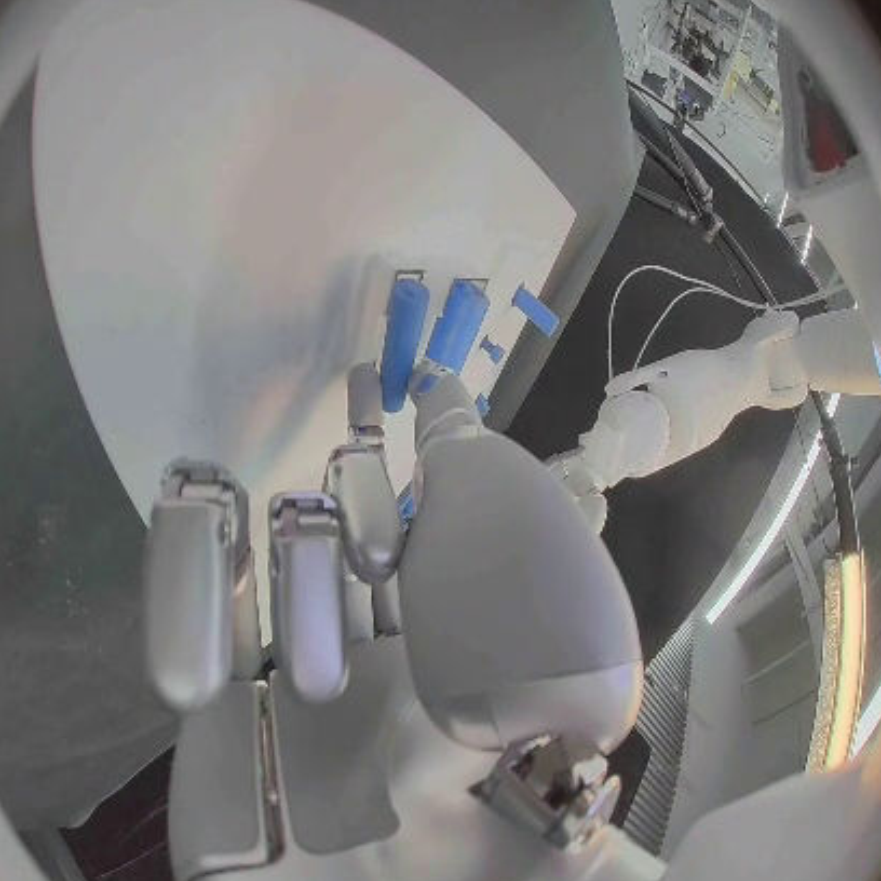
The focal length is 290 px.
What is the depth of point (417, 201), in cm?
10.7
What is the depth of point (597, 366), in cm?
63.1
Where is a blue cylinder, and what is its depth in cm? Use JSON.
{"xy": [456, 331], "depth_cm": 14.5}
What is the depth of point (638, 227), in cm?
47.4
